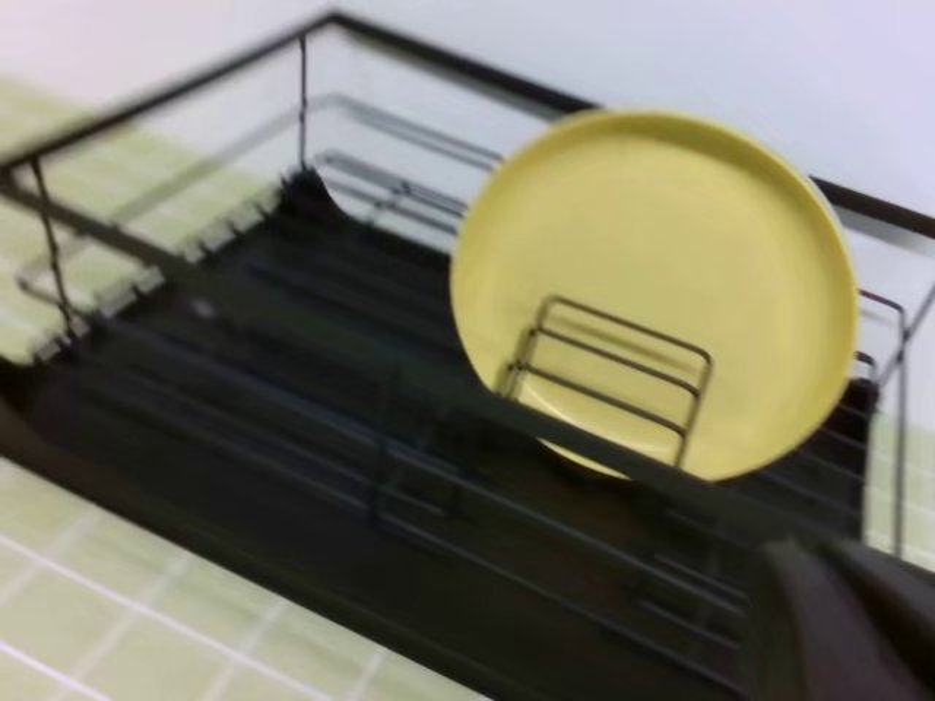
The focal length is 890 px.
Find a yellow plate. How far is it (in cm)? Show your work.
Position in the image: (661, 219)
Opposite edges: (474, 203), (851, 360)
Span in the image = sqrt((851 - 474)^2 + (360 - 203)^2) = 408 px
True span: about 18.7 cm
Depth = focal length * true span / span in the image = 890 * 18.7 / 408 = 40.8 cm
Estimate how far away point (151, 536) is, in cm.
39.5
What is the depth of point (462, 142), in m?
0.623
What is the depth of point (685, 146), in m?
0.392
